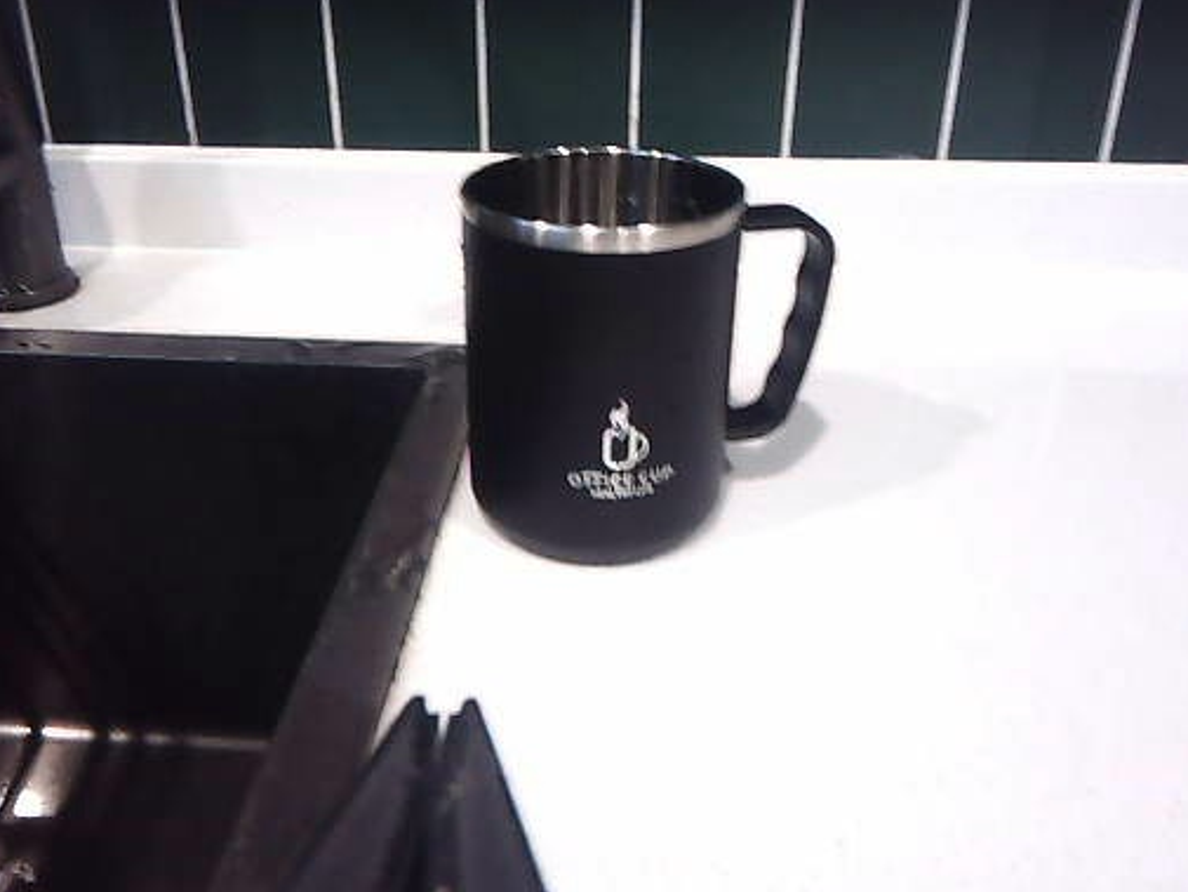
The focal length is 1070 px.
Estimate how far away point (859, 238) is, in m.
0.545
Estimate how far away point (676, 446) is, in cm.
31.4
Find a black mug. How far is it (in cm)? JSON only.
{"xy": [601, 253], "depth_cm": 28.2}
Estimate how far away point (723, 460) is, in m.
0.343
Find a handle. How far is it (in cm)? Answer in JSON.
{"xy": [768, 410], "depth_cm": 35.3}
